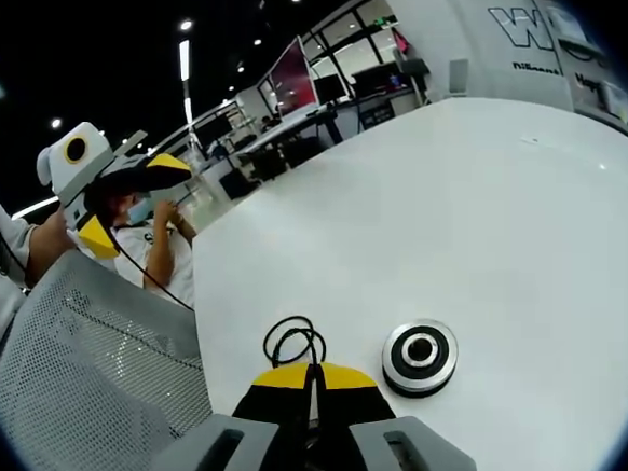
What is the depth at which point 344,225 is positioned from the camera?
0.255 m

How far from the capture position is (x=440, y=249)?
169mm

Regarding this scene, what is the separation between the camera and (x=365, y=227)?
236 mm

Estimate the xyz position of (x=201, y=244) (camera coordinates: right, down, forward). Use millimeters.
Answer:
(-229, 15, 425)

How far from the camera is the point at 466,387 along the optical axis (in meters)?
0.081

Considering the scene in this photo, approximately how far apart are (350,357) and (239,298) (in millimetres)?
142

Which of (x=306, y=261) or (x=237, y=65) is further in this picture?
(x=237, y=65)

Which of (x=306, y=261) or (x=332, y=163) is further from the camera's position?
(x=332, y=163)

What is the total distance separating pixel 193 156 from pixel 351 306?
4.833 m

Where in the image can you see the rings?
(292, 340)

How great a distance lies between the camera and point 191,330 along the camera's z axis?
23.0 centimetres

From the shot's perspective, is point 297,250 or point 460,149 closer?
point 297,250

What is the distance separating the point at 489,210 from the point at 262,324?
9.49 inches

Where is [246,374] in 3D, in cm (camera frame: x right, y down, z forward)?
(-5.2, 10.5, 14.5)

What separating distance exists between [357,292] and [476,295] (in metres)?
0.091

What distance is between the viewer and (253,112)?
4.596 meters

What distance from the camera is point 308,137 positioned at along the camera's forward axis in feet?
7.664

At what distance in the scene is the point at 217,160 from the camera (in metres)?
3.373
